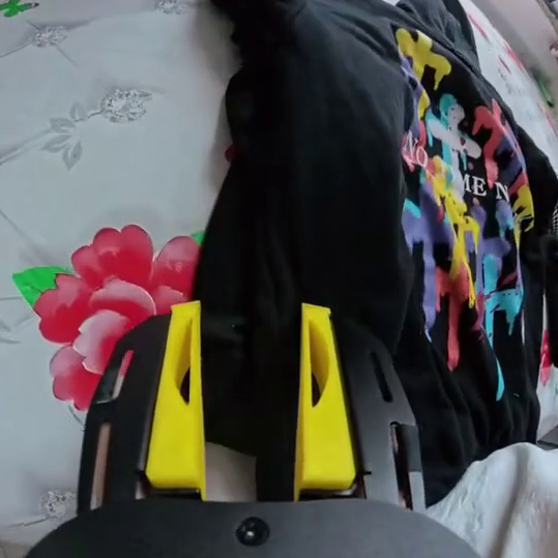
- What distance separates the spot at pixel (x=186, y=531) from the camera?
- 4.0 cm.
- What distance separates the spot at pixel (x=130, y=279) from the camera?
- 16.6 cm.
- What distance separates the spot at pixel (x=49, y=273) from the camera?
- 14.4 cm.
